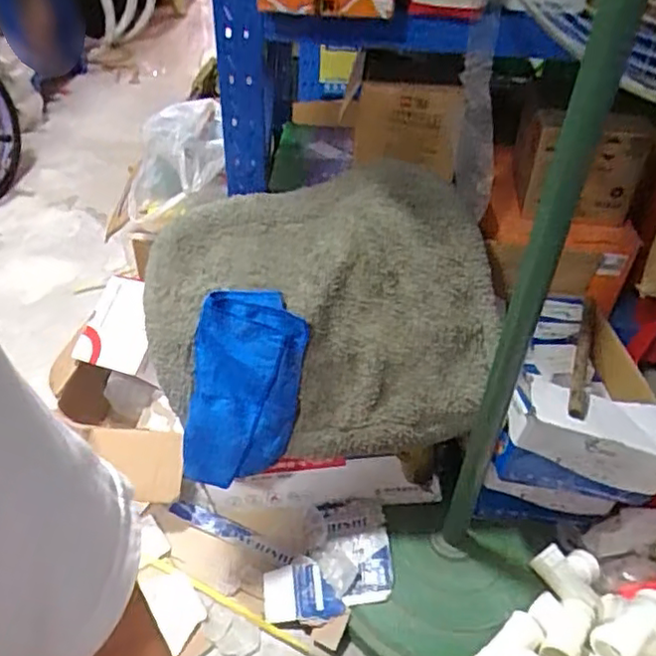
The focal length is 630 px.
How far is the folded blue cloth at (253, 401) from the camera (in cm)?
94.5
